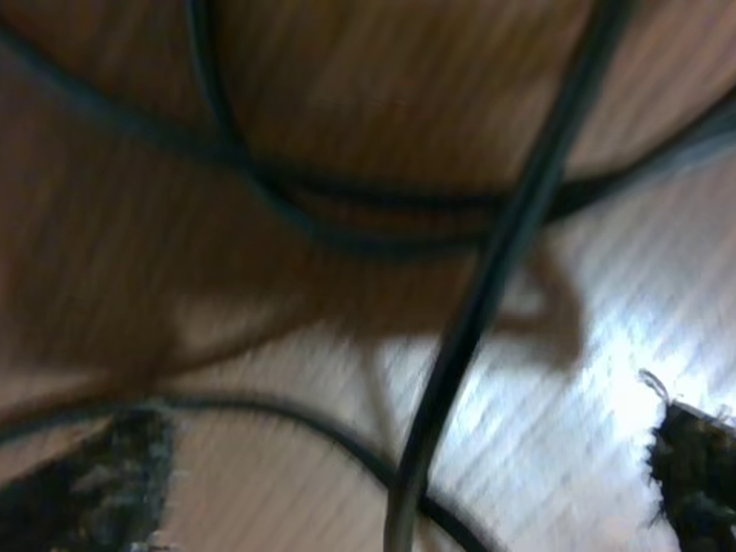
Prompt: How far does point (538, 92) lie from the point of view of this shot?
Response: 95 mm

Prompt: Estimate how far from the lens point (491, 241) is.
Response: 104 mm

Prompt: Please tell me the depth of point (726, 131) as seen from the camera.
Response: 95 mm

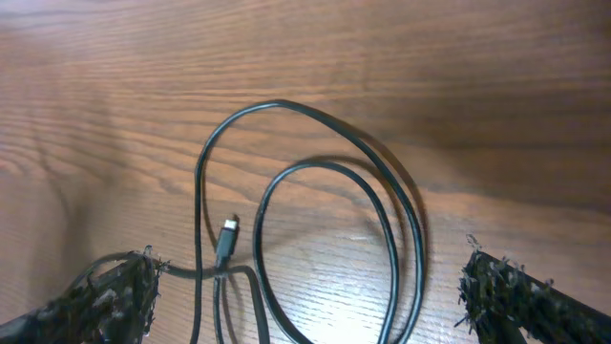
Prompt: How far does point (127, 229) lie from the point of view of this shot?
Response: 288 mm

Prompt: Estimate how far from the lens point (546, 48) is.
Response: 167 mm

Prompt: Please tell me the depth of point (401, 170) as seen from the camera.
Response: 191 mm

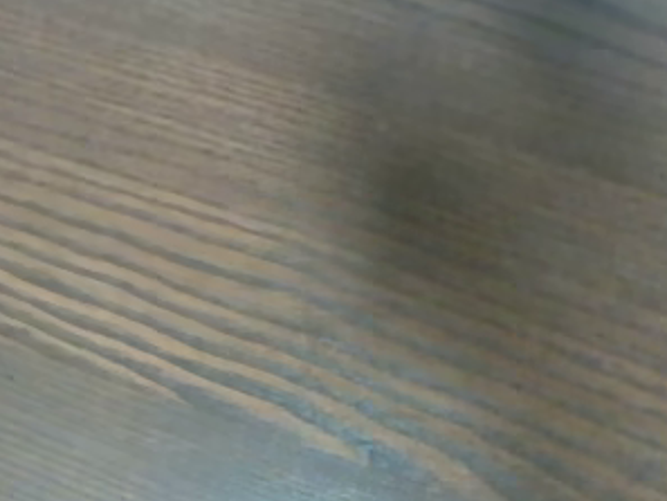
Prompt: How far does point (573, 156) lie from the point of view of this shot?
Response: 305 mm

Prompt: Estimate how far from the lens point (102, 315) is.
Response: 305 mm

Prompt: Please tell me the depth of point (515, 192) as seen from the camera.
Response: 303 mm

